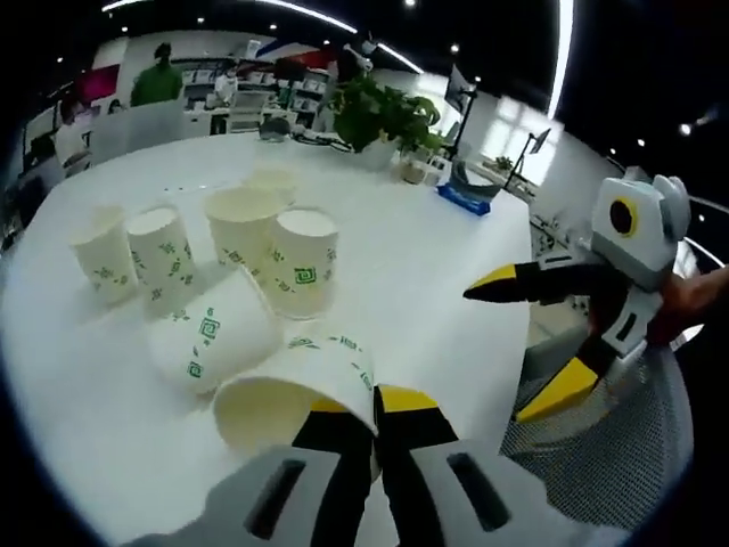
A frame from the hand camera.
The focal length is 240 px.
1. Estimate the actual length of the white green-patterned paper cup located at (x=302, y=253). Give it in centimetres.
10.0 centimetres
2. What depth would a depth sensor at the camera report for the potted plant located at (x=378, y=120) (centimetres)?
60.0 centimetres
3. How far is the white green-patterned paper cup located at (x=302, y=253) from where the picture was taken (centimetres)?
17.8 centimetres
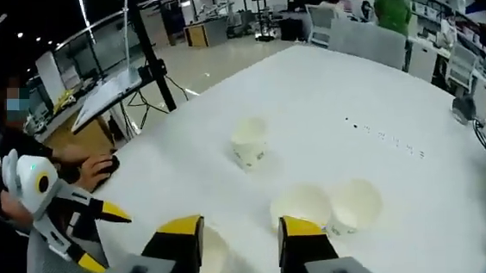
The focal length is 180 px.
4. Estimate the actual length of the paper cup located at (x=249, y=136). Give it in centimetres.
9.6 centimetres
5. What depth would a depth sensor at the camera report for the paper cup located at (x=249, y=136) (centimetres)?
30.6 centimetres
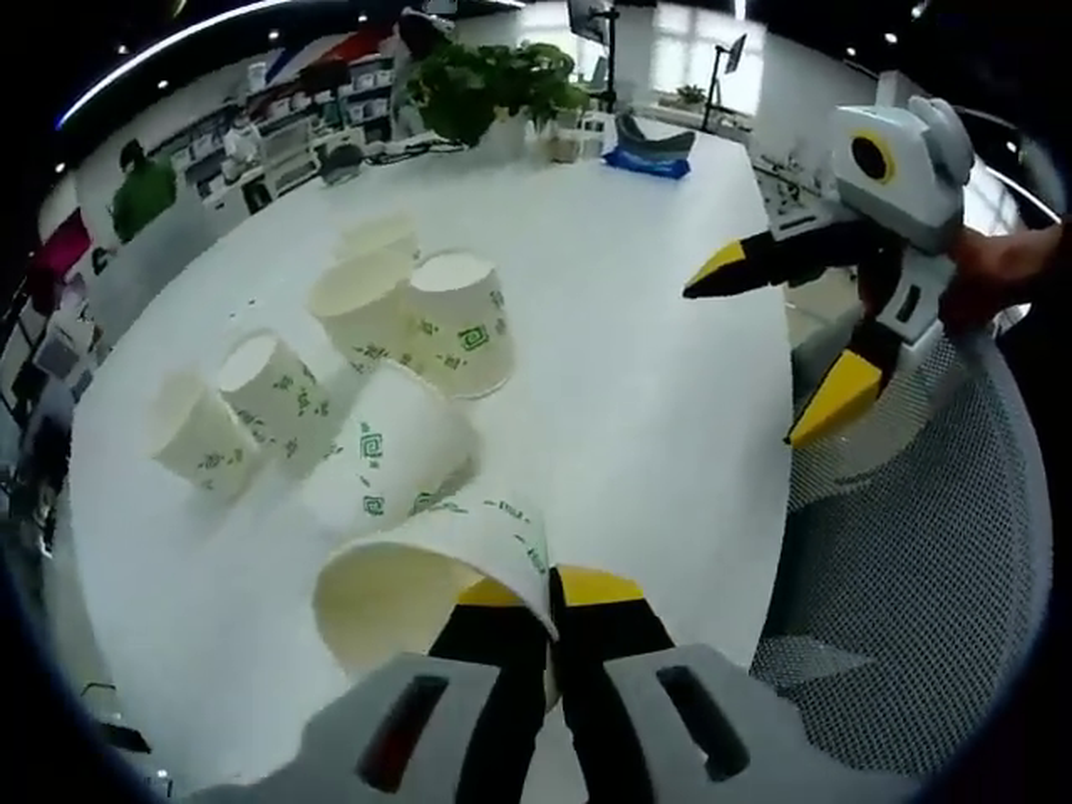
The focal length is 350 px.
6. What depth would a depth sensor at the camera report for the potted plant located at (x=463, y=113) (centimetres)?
51.3 centimetres
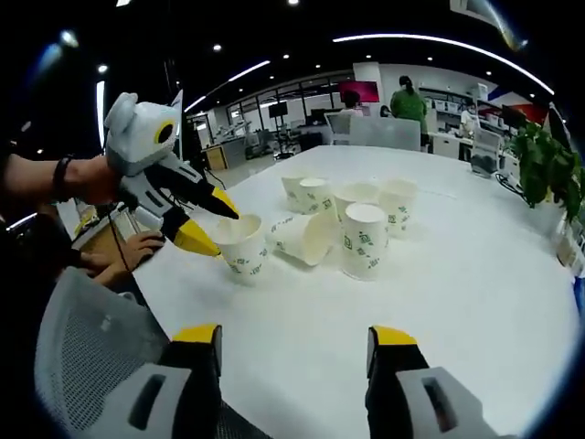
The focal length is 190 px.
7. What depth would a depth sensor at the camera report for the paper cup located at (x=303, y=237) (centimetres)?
25.3 centimetres
